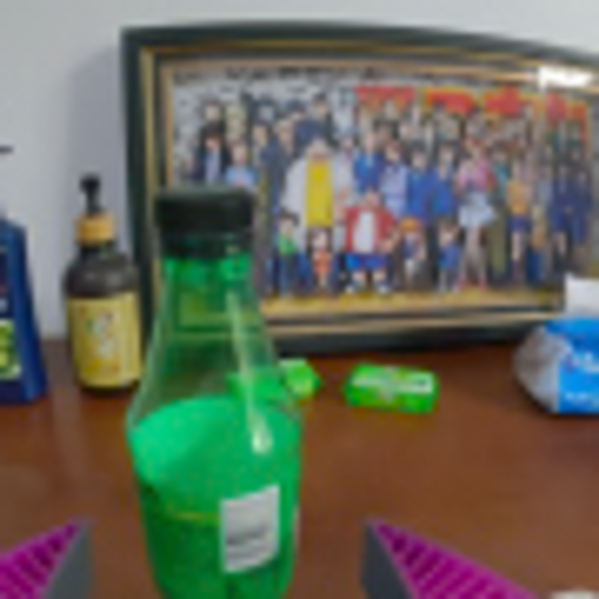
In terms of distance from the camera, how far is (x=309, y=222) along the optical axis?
609 millimetres

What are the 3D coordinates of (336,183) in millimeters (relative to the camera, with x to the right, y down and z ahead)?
(40, -123, 607)

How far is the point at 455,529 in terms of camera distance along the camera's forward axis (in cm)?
37.4

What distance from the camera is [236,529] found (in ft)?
0.601

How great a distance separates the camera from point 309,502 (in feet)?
1.329

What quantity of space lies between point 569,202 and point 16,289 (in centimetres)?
62.2

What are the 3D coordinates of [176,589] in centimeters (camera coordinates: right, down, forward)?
(-4.5, 11.1, 20.0)

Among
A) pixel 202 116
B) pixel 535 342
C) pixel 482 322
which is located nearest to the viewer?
pixel 535 342

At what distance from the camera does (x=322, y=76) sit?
593mm

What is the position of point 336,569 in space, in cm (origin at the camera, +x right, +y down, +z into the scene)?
(2.7, 16.9, 34.0)

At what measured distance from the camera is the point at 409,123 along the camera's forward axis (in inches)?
24.04

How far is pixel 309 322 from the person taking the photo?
0.621m

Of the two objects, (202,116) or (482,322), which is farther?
(482,322)

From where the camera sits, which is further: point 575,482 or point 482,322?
point 482,322

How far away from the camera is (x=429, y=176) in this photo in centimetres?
62.0

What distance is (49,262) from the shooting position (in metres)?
0.651

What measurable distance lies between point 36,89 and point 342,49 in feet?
1.129

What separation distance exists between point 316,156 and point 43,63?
326mm

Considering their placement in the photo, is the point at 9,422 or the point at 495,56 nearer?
the point at 9,422

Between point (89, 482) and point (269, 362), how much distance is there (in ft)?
0.961

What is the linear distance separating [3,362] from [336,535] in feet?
1.125

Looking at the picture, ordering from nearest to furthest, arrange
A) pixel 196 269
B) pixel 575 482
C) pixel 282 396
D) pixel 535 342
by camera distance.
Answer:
1. pixel 196 269
2. pixel 282 396
3. pixel 575 482
4. pixel 535 342

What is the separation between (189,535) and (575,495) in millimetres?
342
